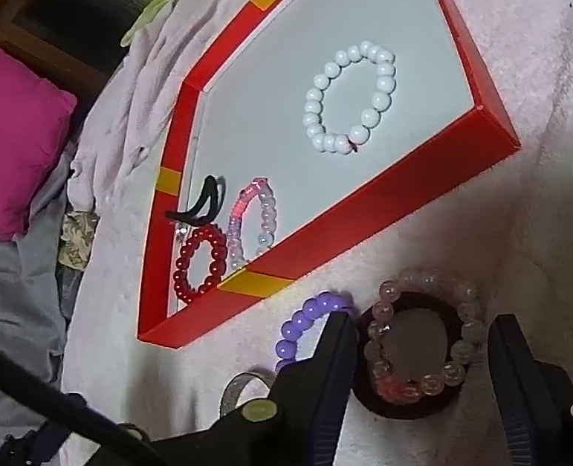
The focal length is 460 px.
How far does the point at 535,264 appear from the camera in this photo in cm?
12.8

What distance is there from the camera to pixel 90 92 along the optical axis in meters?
0.990

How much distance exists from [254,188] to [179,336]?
0.356 feet

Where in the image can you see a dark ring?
(410, 411)

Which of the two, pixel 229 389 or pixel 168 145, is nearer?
pixel 229 389

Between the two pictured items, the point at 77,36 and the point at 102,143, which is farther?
the point at 77,36

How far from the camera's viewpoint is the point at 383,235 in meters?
0.186

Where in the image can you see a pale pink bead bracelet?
(424, 338)

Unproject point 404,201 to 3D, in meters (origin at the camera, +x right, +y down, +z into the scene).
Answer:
(0.045, -0.012, 0.171)

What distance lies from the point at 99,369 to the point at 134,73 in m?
0.412

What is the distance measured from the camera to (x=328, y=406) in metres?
0.088

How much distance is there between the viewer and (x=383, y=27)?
0.233 meters

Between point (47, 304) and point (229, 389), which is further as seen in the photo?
point (47, 304)

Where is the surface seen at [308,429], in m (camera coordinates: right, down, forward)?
(0.002, 0.036, 0.079)

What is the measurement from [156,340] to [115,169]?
0.516 meters

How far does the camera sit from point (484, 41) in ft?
0.585

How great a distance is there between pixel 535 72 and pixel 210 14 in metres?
0.564

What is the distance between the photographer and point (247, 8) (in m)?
0.372

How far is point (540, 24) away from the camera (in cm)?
15.6
